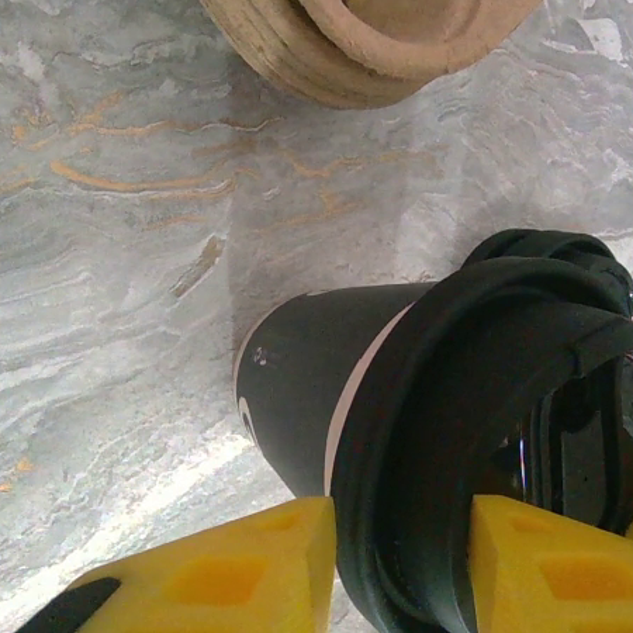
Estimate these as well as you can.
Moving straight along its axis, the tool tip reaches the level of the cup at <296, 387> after 0.047 metres.
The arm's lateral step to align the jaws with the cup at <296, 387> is 0.026 metres left.
